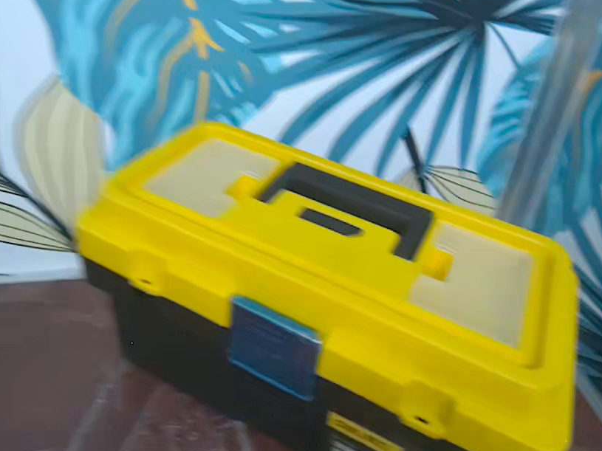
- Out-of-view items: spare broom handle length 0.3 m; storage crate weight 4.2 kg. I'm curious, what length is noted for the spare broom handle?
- 0.3 m
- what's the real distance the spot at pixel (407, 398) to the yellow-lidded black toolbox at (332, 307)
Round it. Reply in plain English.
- The distance from the spot at pixel (407, 398) to the yellow-lidded black toolbox at (332, 307) is 7 centimetres.
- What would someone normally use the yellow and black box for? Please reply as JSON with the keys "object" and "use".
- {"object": "toolbox", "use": "storing and carrying tools and small hardware"}
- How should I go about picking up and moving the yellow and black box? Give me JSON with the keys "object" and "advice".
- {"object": "toolbox", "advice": "Check that the front latch is fastened, then raise the black handle on top and lift steadily, keeping the box level."}
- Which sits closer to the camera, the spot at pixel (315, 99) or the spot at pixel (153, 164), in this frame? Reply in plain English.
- Between the spot at pixel (153, 164) and the spot at pixel (315, 99), the nearer to the camera turns out to be the spot at pixel (153, 164).
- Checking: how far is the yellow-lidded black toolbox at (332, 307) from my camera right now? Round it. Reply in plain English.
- The yellow-lidded black toolbox at (332, 307) has a depth from the camera of 31 centimetres.
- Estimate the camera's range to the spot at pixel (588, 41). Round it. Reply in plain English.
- The distance from the camera to the spot at pixel (588, 41) is 53 centimetres.
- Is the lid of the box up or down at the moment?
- The lid is down and the box is shut.
